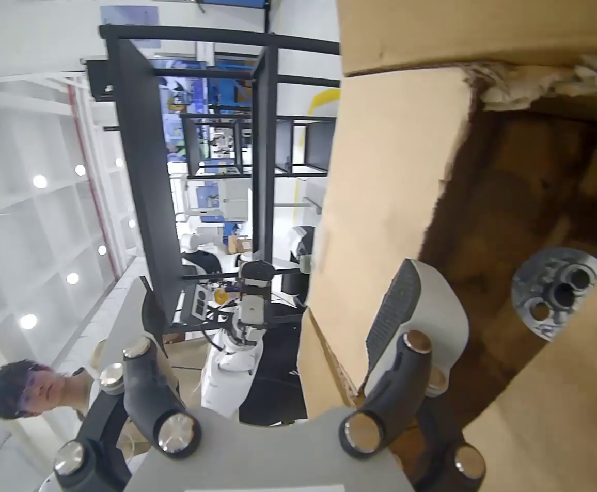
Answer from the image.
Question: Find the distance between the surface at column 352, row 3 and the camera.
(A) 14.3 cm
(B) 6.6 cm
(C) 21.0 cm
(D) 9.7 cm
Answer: A

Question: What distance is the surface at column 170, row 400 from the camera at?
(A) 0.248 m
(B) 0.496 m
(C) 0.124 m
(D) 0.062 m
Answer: D

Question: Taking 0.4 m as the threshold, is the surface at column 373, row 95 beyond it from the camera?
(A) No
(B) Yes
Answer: A

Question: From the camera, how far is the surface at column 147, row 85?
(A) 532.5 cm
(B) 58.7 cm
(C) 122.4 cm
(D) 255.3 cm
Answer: B

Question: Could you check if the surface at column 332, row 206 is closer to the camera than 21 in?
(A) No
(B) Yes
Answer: B

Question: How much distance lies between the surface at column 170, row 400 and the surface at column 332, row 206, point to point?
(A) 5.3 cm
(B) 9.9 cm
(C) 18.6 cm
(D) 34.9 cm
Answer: C

